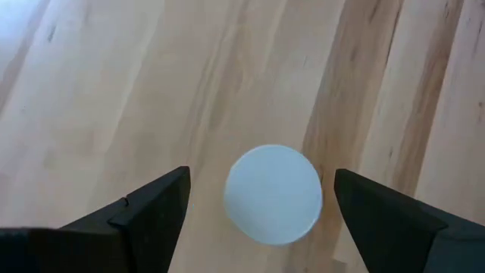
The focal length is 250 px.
Operator: Width of the bottle seen at (273, 194) please. (in inches)
Robot: 1.8 inches
